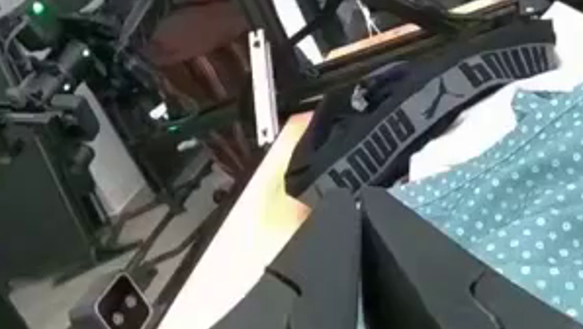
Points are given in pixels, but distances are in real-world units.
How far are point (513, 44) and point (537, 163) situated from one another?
202 millimetres

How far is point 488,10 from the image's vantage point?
2.506ft

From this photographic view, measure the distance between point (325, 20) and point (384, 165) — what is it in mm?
395

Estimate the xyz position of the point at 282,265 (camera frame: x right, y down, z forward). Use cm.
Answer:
(-0.1, 1.2, 7.6)

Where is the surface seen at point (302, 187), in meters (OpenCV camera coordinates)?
(0.009, 0.017, 0.520)

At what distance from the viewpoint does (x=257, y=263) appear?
52.4 cm

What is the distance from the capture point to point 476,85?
1.535ft

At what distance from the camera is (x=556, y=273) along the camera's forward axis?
0.815 feet

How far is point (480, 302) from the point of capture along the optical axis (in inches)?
2.64

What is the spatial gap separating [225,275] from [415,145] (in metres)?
0.189

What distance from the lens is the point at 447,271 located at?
7.4 cm

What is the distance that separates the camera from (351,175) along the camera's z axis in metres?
0.479

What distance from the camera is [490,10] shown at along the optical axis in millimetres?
760

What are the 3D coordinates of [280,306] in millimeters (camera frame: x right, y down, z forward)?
(-1, 14, 67)

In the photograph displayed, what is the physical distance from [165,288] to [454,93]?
0.289 metres

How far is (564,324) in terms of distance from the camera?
0.206 ft
